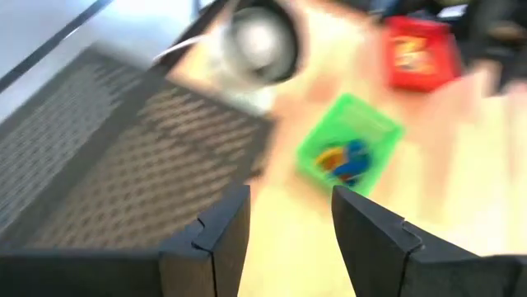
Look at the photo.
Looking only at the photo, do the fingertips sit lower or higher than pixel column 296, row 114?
Lower.

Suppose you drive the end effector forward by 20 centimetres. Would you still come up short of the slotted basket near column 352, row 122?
Yes.

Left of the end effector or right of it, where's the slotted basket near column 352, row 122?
Right.

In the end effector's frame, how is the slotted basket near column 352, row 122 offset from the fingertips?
13.8 centimetres to the right, 5.6 centimetres down, 35.7 centimetres forward.

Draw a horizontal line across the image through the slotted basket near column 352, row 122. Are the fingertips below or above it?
Below.

